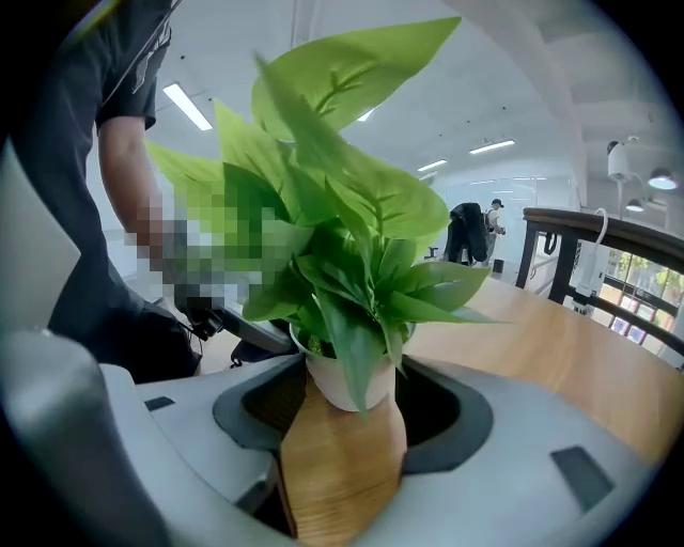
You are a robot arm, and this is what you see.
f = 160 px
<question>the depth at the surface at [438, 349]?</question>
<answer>approximately 211 mm</answer>
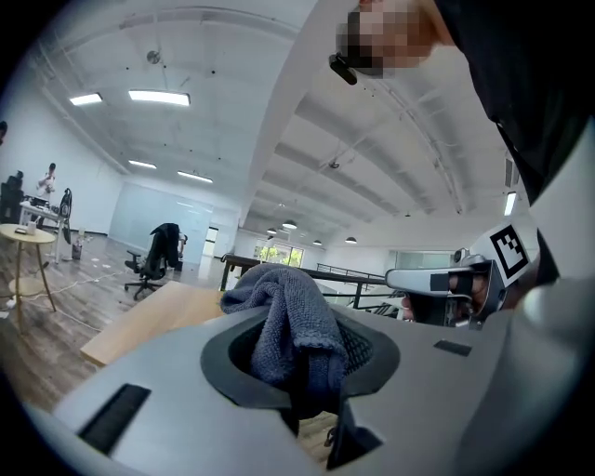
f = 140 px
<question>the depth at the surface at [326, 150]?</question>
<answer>approximately 2833 mm</answer>
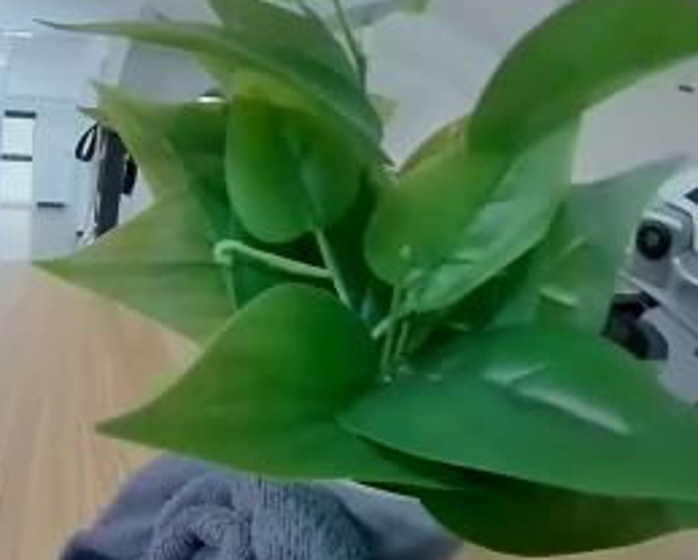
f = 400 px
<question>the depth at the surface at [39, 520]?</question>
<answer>approximately 132 mm</answer>
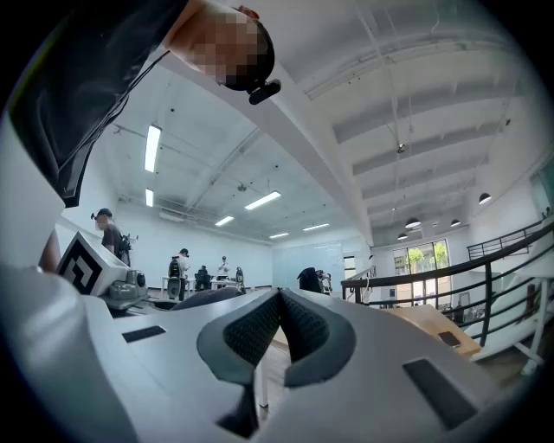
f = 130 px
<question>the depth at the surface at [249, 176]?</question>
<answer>approximately 3175 mm</answer>
